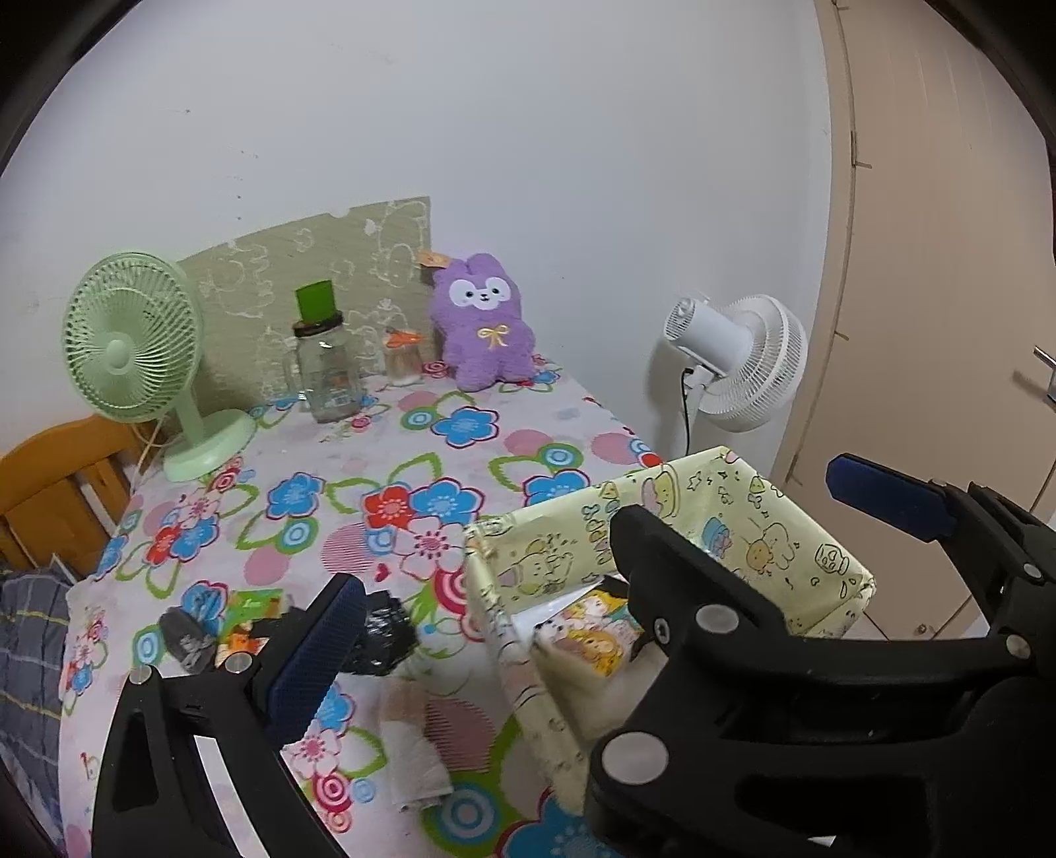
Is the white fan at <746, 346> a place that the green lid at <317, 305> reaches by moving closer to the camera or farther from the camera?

farther

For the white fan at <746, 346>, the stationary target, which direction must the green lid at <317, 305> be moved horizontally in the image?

right

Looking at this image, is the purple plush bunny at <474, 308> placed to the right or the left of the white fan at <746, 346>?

left

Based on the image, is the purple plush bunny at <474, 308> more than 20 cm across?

no

